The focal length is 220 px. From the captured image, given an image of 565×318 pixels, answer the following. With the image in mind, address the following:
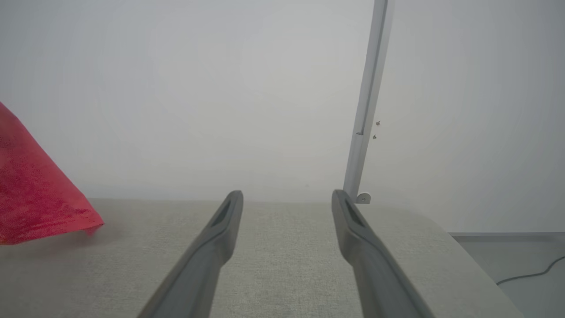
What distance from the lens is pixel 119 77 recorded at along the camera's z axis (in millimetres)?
466

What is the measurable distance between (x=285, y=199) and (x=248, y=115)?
254 millimetres

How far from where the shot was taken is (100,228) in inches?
13.69

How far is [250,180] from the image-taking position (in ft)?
1.910

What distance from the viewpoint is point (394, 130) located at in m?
0.585

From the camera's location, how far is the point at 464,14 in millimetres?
481

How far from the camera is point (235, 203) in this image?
98 mm

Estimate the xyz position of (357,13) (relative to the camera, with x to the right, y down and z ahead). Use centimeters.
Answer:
(15.9, -30.0, 44.5)

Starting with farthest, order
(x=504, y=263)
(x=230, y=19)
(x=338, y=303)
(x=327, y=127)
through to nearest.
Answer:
(x=504, y=263) > (x=327, y=127) > (x=230, y=19) > (x=338, y=303)

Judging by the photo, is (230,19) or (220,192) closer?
(230,19)

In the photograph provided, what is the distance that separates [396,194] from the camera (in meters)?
0.668

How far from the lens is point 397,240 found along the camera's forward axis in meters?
0.353

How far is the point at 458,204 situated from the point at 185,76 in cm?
88.2

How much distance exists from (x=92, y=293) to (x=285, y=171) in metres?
0.426

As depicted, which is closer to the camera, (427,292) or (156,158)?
(427,292)

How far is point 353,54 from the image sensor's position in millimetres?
472

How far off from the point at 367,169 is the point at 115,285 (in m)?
0.597

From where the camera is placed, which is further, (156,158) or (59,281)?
(156,158)

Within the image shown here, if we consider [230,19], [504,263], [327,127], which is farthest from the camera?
[504,263]

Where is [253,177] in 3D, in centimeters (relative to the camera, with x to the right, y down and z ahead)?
(-7.5, 5.3, 58.0)

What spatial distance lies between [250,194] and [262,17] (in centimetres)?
42.4

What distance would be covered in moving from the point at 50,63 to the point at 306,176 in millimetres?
640

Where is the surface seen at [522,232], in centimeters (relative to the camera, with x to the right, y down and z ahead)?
(89.9, 27.6, 76.1)
